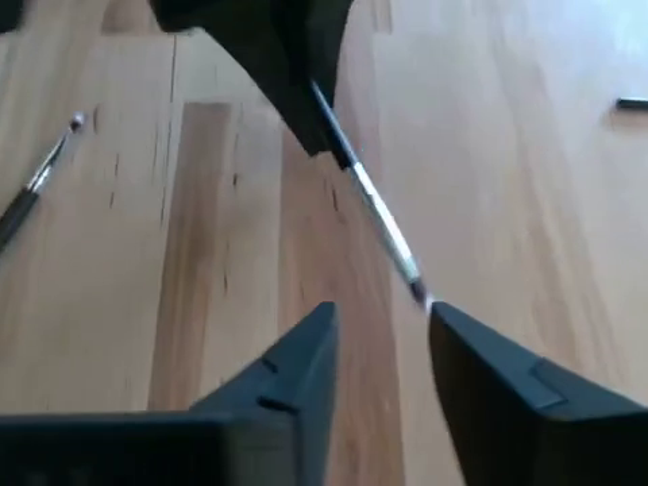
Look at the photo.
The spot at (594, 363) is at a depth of 6.3 inches.
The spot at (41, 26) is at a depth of 8.5 inches.
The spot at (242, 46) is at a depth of 5.3 inches.
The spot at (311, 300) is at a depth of 6.6 inches.
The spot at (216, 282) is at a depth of 6.7 inches.
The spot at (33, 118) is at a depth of 7.7 inches.
